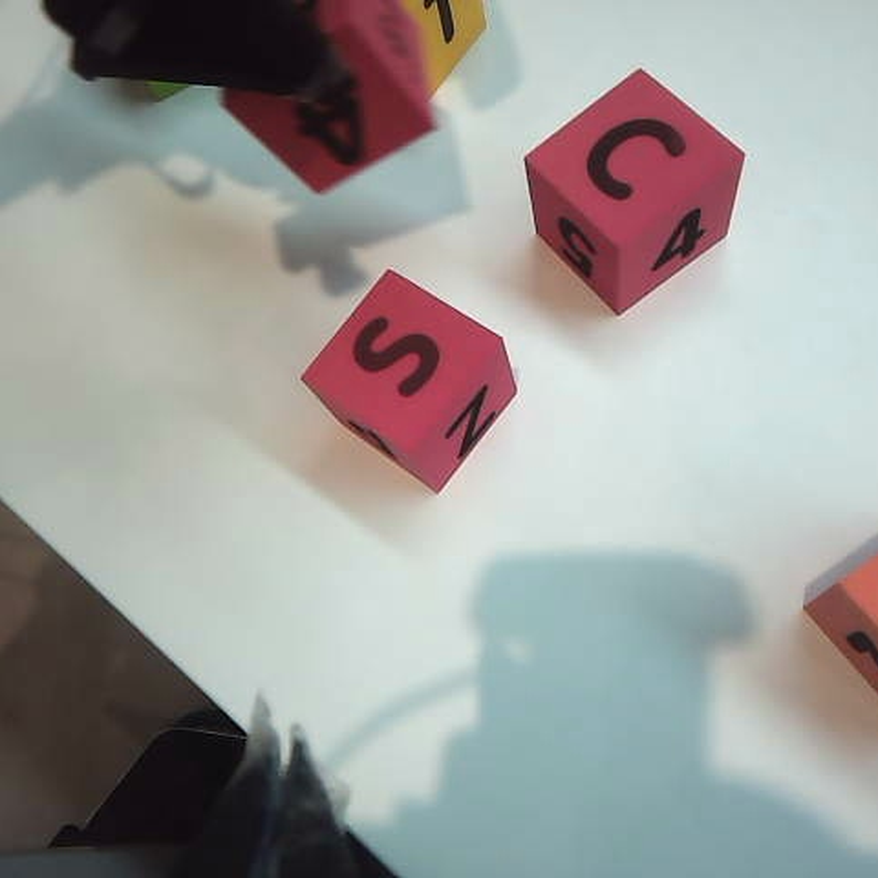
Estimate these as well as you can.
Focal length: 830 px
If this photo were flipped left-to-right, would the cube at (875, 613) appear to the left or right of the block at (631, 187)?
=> left
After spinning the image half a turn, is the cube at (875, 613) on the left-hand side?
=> yes
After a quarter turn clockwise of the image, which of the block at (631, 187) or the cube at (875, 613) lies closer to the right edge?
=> the block
